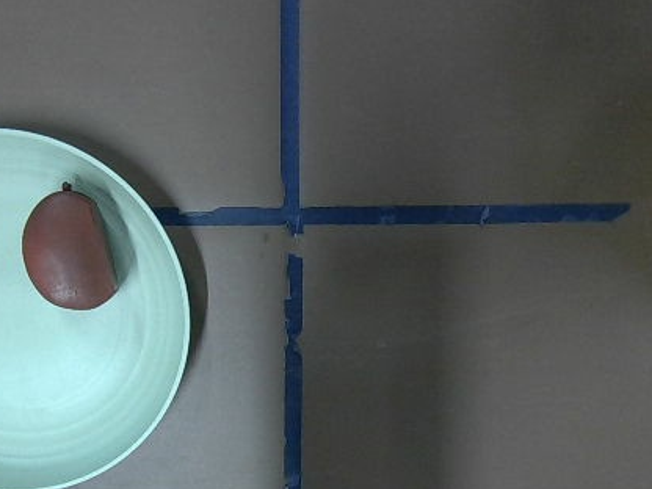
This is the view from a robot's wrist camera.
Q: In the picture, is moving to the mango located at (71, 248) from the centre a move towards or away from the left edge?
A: Towards
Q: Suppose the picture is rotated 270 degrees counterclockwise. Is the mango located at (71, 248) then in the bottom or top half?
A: Top
